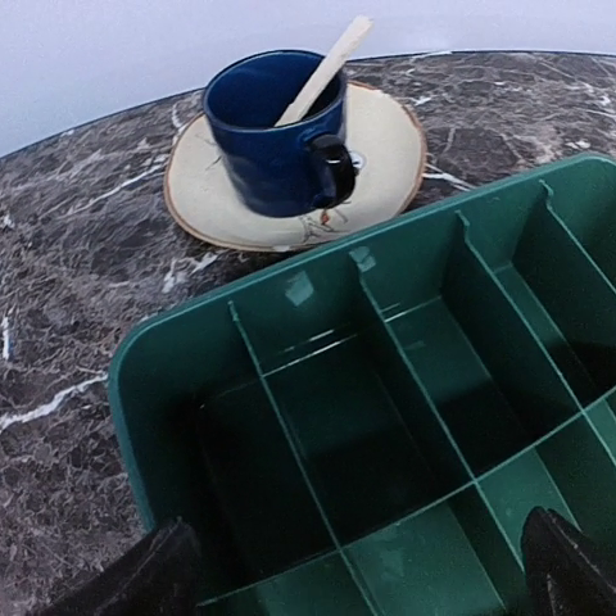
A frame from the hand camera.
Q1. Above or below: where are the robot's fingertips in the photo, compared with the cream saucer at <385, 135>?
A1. Below.

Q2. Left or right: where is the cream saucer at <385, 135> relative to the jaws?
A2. Right.

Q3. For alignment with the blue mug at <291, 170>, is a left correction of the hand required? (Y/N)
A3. Y.

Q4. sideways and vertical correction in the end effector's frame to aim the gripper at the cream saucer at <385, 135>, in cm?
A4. Right 2.5 cm / up 7.7 cm.

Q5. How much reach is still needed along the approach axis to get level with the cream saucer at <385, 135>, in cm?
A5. 29.2 cm.

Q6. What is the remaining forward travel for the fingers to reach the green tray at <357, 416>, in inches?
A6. 5.4 in.

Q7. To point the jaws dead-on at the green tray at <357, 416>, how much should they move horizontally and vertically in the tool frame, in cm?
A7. Right 0.2 cm / down 6.9 cm.

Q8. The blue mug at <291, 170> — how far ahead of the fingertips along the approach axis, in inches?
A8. 7.9 in.

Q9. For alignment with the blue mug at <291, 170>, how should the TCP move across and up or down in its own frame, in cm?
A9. Left 3.7 cm / up 5.8 cm.

